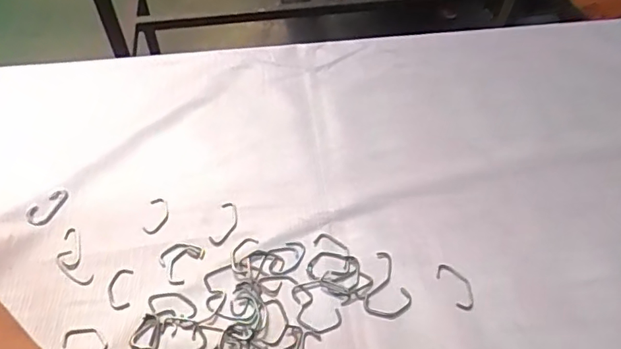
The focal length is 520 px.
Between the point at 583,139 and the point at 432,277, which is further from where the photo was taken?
the point at 583,139

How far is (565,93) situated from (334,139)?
236 mm

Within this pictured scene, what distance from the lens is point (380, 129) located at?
19.47 inches

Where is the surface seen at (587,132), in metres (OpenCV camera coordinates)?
(0.260, -0.040, 0.489)

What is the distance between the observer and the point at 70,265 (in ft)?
1.328

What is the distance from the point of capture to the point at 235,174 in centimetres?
45.7

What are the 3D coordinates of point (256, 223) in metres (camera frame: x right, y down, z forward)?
(-0.044, 0.040, 0.427)

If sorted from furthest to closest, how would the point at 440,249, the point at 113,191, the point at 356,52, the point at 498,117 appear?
1. the point at 356,52
2. the point at 498,117
3. the point at 113,191
4. the point at 440,249

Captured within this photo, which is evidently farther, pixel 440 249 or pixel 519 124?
pixel 519 124

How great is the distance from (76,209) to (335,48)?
0.308m

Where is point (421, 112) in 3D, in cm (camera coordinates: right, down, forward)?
(10.9, -6.1, 51.1)

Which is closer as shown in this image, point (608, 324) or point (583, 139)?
point (608, 324)

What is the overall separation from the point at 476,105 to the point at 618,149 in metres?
0.132

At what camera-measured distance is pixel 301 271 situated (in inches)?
15.62

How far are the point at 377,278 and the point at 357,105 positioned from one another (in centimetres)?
19.3

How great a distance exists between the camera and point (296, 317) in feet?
1.231

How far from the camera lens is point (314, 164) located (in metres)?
0.470

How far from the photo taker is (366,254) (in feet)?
1.320

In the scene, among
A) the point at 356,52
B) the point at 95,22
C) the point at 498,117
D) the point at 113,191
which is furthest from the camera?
the point at 95,22

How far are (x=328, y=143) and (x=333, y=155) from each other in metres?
0.015

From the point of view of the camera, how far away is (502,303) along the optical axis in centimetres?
37.7

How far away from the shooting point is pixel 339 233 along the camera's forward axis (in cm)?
41.8

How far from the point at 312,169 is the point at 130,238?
0.537ft
